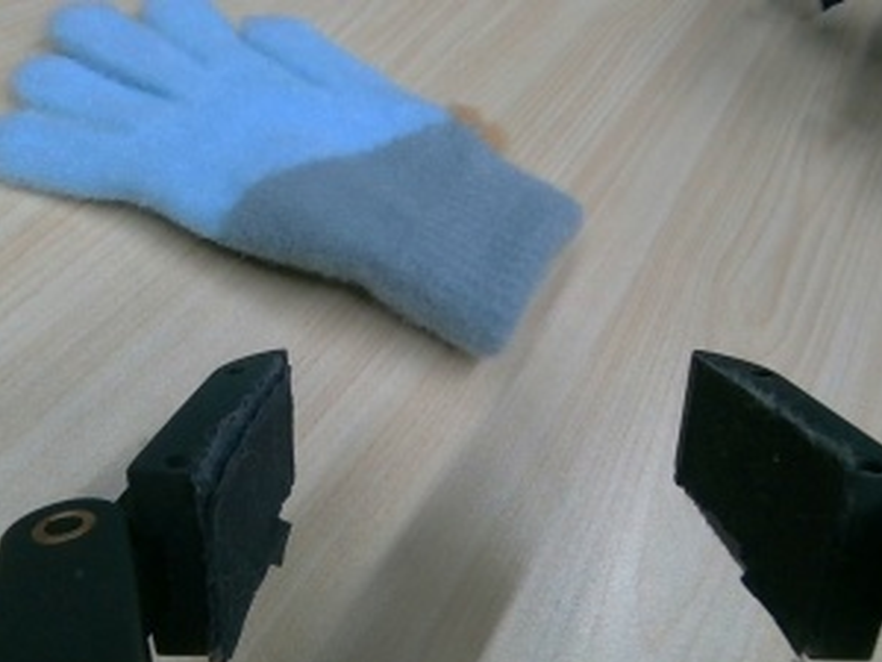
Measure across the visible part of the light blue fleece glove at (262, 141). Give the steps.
Real span ≈ 13.2 cm
Endpoints: (37, 59), (556, 249)
Span in the image = √((556 − 37)² + (249 − 59)²) = 553 px
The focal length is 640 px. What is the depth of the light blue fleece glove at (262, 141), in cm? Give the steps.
Depth = focal length × real span ÷ span in the image = 640 × 13.2 ÷ 553 = 15.3 cm
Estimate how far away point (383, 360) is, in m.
0.142
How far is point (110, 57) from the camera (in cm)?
15.6
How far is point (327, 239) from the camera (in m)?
0.133
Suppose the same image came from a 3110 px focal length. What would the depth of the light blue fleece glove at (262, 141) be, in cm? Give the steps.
Depth = focal length × real span ÷ span in the image = 3110 × 13.2 ÷ 553 = 74.2 cm
